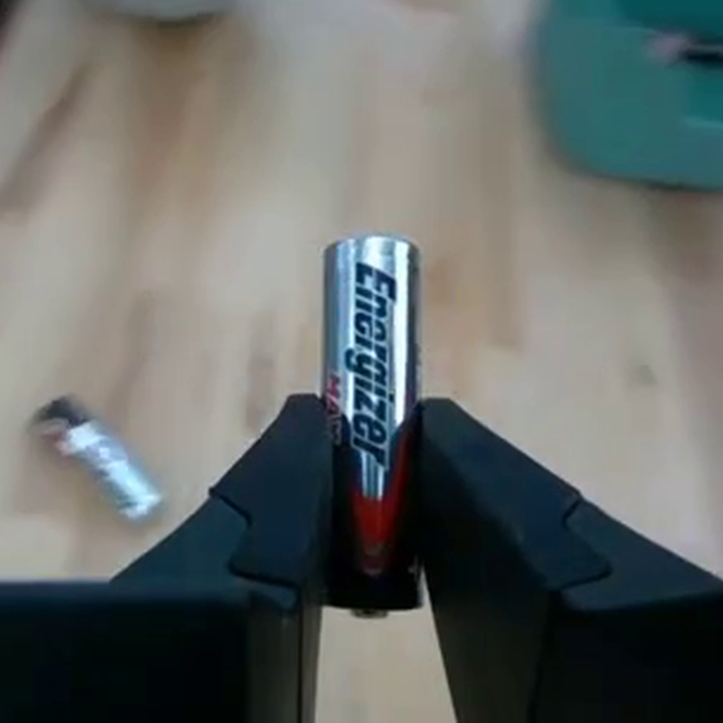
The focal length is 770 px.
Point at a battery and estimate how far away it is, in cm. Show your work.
Location: (370, 375)
Opposite edges: (369, 235), (369, 615)
Size in pixels = 615 - 235 = 380 px
Real size: about 4.8 cm
Depth = focal length * real size / size in pixels = 770 * 4.8 / 380 = 9.7 cm
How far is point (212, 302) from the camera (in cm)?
29.6
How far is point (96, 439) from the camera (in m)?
0.257
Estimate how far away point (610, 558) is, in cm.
6.3
